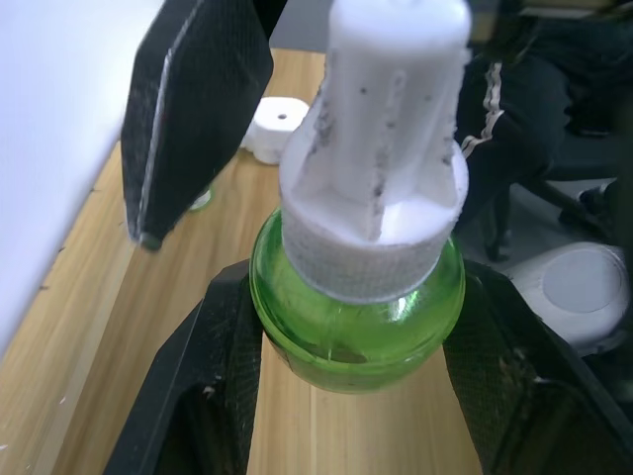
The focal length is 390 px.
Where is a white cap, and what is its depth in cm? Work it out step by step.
Position in the image: (374, 173)
Edge pixels: (285, 149), (460, 152)
Span in the image = √((460 − 285)² + (152 − 149)²) = 175 px
Real span ≈ 2.5 cm
Depth = focal length × real span ÷ span in the image = 390 × 2.5 ÷ 175 = 5.6 cm
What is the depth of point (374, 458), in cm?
22.4
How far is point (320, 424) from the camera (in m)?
0.233
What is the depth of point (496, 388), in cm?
6.5
